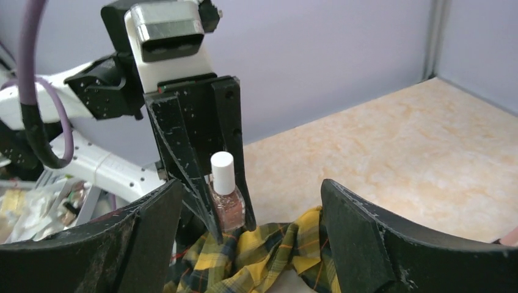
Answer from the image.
the white cap at (222, 159) side relative to gripper (left/right):
left
the plaid sleeve at (238, 267) side relative to gripper (left/right):
left
the bottle at (227, 196) side relative to gripper (left/right):
left
forward gap from the gripper tips along the gripper's axis to the bottle at (227, 196) (cm):
2.1
viewer distance to the plaid sleeve at (238, 267) (cm):
40.5
